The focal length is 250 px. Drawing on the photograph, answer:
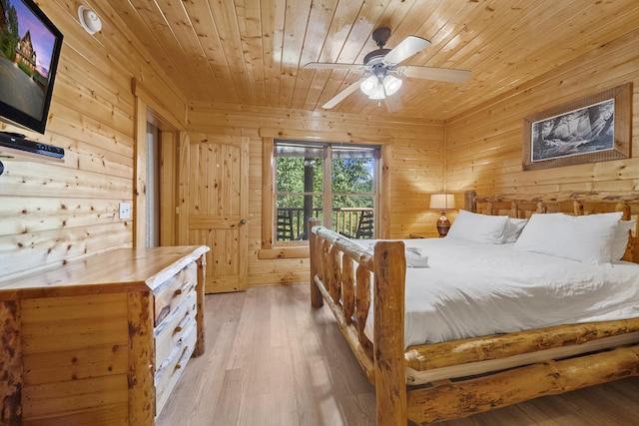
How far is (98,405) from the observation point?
3.21ft

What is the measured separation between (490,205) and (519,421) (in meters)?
2.56

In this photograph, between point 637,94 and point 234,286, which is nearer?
point 637,94

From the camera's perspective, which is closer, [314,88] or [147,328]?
[147,328]

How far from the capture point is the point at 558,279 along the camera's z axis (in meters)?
1.47

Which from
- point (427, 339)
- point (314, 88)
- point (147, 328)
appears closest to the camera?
point (147, 328)

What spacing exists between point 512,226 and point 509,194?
0.63 metres

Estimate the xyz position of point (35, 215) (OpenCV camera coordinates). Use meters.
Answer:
(-1.36, 0.01, 1.20)

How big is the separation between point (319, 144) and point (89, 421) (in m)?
3.60

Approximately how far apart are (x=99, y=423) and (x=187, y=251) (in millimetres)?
880

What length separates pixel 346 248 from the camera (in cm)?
162

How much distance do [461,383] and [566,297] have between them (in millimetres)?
827

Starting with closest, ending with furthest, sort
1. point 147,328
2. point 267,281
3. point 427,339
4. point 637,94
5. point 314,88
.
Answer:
1. point 147,328
2. point 427,339
3. point 637,94
4. point 314,88
5. point 267,281

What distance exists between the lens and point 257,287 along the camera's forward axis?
3514 millimetres

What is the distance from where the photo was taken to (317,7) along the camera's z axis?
5.83 ft

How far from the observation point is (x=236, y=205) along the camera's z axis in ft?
11.1

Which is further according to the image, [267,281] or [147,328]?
[267,281]

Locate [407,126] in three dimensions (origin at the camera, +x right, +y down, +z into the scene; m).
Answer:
(1.43, -1.40, 4.05)

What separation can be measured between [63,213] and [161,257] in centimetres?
55

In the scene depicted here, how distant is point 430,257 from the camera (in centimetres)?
205

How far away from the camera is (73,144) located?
4.70 feet

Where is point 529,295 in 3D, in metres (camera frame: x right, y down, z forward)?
(1.15, 0.45, 1.37)

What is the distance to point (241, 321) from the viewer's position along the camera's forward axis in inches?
97.3
